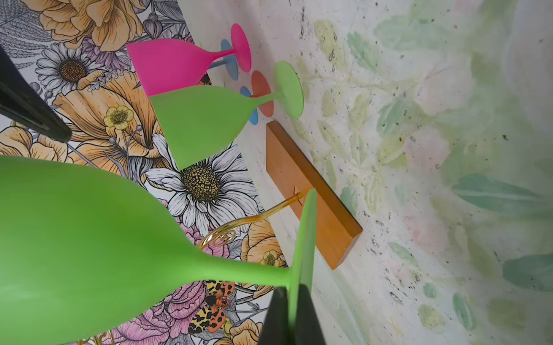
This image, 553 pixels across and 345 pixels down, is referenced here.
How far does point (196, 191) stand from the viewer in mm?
713

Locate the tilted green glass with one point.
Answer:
[54,252]

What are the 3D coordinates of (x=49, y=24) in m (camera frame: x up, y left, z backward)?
(0.337, 0.545, -0.633)

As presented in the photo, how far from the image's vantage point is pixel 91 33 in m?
0.658

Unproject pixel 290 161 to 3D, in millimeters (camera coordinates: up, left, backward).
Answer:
(16, -22, -384)

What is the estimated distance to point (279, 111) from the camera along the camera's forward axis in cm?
40.2

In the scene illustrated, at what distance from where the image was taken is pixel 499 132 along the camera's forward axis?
0.144 meters

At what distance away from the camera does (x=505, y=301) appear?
0.610 feet

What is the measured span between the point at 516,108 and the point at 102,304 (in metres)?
0.221

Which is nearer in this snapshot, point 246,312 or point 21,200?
point 21,200

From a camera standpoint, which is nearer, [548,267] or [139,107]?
[548,267]

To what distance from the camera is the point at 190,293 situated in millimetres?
696

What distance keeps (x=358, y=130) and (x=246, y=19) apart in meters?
0.251

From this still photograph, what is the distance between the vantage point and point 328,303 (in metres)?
0.563

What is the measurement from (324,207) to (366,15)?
8.74 inches

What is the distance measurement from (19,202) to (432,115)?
0.756 feet

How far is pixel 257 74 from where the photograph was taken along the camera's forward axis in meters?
0.416

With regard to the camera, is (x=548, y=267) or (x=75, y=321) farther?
(x=548, y=267)
